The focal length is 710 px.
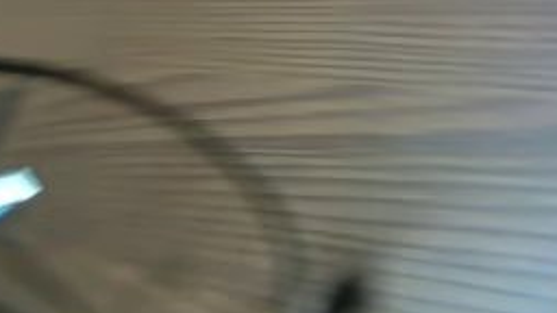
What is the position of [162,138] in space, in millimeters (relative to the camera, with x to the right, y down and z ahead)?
(-70, -11, 419)

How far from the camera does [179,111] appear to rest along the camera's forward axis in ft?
1.370

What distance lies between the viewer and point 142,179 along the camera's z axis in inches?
16.55

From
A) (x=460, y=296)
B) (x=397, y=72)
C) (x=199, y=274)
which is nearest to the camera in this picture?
(x=460, y=296)

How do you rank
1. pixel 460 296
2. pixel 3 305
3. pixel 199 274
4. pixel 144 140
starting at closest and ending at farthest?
pixel 460 296, pixel 199 274, pixel 144 140, pixel 3 305

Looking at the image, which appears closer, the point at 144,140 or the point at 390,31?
the point at 390,31

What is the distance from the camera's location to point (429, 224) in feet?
1.112

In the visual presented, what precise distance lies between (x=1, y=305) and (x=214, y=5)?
0.805 ft

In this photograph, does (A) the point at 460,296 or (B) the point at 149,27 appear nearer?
(A) the point at 460,296

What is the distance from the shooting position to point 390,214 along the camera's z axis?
0.348 m

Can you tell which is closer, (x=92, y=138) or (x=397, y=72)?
(x=397, y=72)

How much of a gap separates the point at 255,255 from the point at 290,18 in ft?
0.423

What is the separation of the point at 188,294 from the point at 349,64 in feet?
0.489

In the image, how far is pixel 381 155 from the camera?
35.6cm

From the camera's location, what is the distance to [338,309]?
0.348 meters

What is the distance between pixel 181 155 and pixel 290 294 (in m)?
0.106

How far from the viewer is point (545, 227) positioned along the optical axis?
318 millimetres

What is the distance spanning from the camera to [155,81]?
0.432m

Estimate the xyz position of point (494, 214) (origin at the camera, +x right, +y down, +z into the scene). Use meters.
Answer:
(0.090, 0.025, 0.328)

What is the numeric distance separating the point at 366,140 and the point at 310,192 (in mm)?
38

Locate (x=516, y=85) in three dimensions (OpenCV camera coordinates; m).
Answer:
(0.099, -0.030, 0.336)

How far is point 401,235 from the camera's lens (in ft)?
1.125

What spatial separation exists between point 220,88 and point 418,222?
5.33 inches
